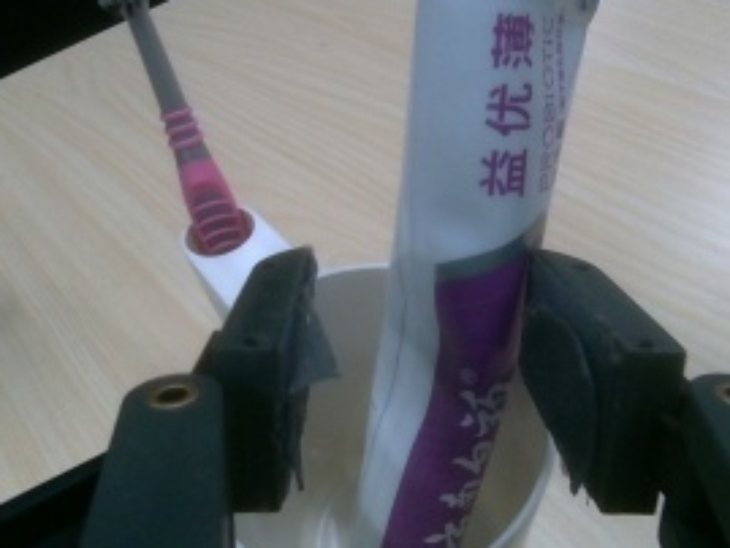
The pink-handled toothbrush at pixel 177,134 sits 5.8in from the camera.
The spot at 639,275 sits 10.0in from the camera.
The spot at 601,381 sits 2.8in from the camera.
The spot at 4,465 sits 9.3in from the camera.
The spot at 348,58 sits 16.1in from the camera.
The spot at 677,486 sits 2.7in from the camera.
